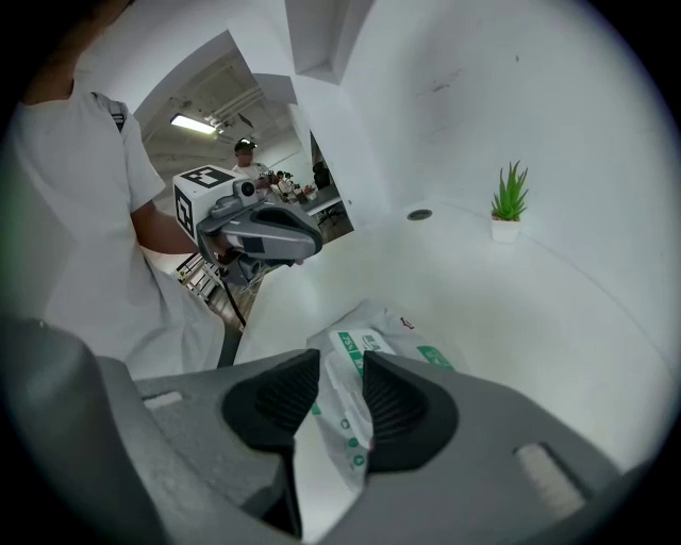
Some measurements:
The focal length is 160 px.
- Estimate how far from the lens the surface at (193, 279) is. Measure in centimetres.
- 319.7 centimetres
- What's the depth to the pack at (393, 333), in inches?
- 6.2 inches
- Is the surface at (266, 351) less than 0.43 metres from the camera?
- Yes
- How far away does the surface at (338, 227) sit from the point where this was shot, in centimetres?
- 285.6 centimetres
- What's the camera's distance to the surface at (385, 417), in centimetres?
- 6.7 centimetres
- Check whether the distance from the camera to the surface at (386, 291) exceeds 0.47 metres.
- No
